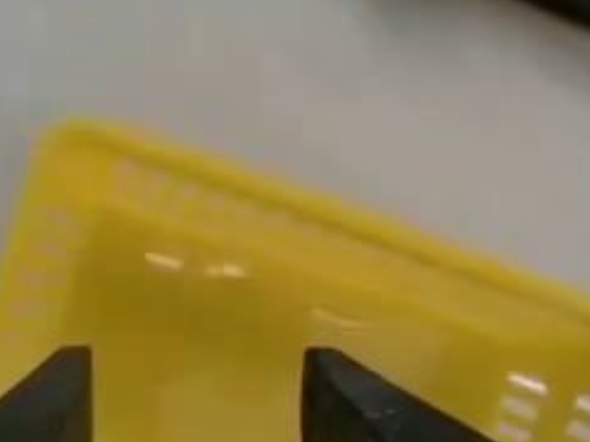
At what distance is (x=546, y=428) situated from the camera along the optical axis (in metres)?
0.219

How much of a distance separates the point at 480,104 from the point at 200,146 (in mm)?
83

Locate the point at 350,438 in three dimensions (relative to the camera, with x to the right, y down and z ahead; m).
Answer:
(0.006, 0.024, 0.090)

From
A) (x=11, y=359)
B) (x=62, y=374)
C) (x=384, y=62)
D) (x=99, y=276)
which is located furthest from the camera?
(x=384, y=62)

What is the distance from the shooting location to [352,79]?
0.237m

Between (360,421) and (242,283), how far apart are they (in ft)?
0.440

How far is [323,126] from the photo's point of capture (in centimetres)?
23.4

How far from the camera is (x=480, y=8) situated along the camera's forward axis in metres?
0.248

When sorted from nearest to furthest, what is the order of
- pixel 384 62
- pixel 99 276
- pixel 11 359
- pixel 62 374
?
1. pixel 62 374
2. pixel 11 359
3. pixel 99 276
4. pixel 384 62

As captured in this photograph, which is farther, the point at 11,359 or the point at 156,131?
the point at 156,131

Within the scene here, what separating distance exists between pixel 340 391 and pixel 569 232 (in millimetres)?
176

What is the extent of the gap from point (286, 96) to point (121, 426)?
0.103 meters

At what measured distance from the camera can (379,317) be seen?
0.229 m

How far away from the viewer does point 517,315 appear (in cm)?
20.6

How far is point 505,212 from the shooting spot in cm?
24.8

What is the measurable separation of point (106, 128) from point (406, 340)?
0.112 metres

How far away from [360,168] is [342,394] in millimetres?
149

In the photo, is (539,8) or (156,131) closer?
(156,131)

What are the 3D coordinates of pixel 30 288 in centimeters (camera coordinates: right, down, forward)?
(-6.1, 1.5, 17.7)

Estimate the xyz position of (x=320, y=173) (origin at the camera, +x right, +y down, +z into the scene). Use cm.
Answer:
(0.6, -1.3, 23.4)

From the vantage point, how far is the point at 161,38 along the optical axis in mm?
223

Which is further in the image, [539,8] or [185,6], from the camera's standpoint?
[539,8]

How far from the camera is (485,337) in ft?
0.765
